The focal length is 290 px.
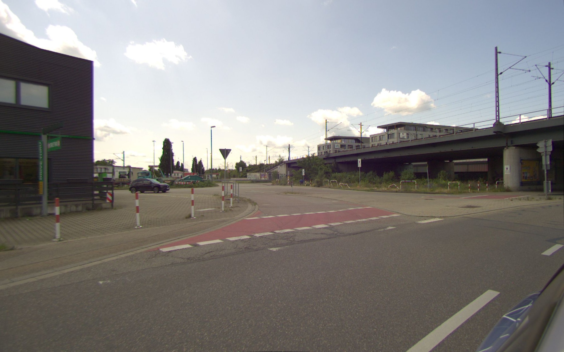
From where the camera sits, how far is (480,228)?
26.5 feet

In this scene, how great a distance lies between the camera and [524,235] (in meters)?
7.34

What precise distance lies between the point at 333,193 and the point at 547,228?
18130mm

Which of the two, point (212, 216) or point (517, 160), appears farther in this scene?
point (517, 160)

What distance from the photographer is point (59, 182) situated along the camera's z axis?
47.0 ft

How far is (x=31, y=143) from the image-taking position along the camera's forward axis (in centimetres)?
1353

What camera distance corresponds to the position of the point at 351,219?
964 centimetres

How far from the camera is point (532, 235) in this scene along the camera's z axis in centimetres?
734

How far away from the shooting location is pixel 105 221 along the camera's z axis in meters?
10.1

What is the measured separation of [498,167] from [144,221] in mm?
62336

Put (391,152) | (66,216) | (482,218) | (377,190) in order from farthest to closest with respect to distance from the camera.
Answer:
(391,152)
(377,190)
(66,216)
(482,218)

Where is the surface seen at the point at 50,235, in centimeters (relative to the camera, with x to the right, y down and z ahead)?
(-617, 165, 792)

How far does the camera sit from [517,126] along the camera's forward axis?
3008 cm

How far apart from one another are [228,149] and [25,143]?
10.7 meters

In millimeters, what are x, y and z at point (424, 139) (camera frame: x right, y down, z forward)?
(21122, -4678, 42263)

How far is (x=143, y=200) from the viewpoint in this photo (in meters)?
17.7

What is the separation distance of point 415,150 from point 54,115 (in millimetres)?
46451

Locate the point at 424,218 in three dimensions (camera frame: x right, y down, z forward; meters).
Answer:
(4.96, 1.51, 9.88)

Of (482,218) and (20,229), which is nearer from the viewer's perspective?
(20,229)

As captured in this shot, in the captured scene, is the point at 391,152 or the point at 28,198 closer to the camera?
the point at 28,198

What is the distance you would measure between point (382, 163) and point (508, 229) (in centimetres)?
7401

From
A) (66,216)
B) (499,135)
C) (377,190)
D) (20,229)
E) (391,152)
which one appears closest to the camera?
(20,229)

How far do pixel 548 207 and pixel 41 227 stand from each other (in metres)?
20.7
